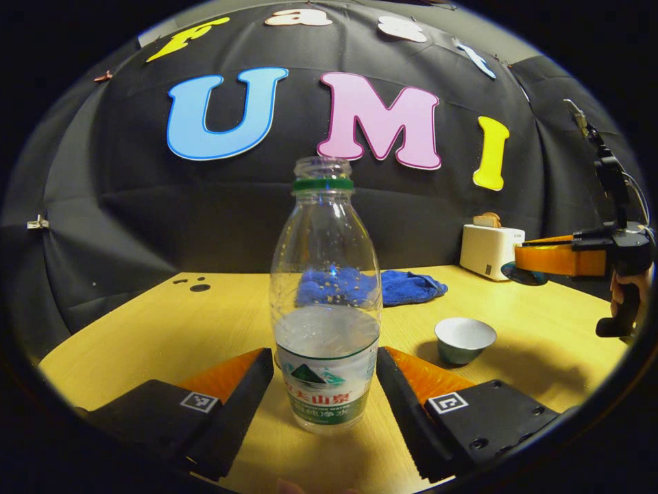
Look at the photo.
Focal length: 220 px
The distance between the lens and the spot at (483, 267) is 54.9 cm.
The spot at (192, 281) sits 49.3 cm from the camera.
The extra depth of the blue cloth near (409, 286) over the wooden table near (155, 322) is 15.0 cm.
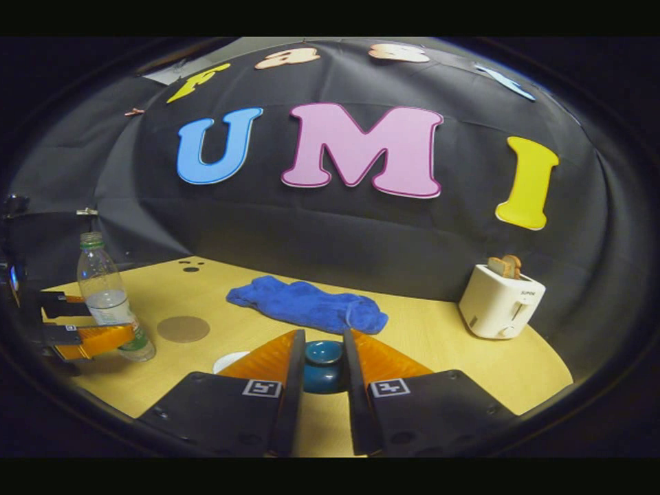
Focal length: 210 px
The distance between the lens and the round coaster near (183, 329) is 26.9 cm.
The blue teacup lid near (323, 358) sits 10.6 cm from the camera.
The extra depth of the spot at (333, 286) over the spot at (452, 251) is 12.5 cm.
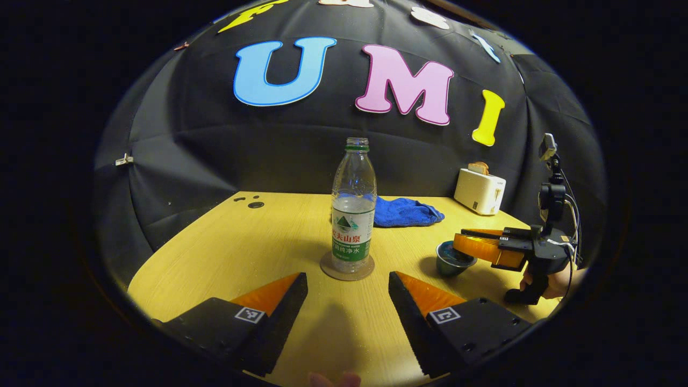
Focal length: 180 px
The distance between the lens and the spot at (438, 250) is 25.5 cm.
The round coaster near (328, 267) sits 26.8 cm from the camera.
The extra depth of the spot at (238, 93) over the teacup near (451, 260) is 12.6 cm.
